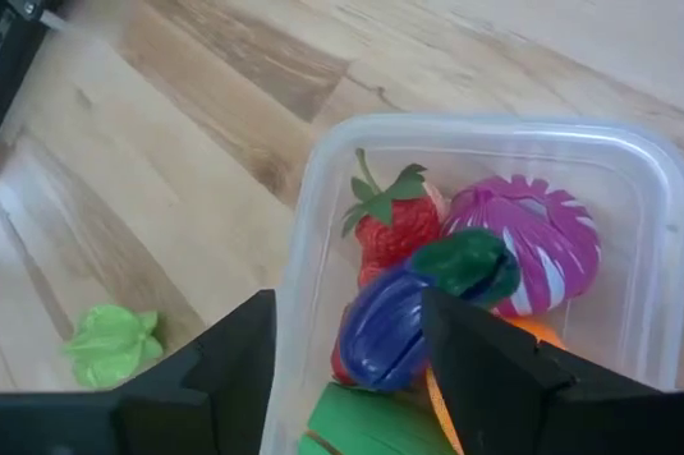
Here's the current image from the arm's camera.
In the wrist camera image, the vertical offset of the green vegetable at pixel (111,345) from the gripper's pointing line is 8.9 centimeters down.
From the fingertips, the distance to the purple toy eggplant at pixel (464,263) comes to 4.4 centimeters.
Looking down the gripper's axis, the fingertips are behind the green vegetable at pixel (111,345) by 10.5 centimeters.
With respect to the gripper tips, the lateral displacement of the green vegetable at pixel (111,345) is 12.6 centimeters to the left.
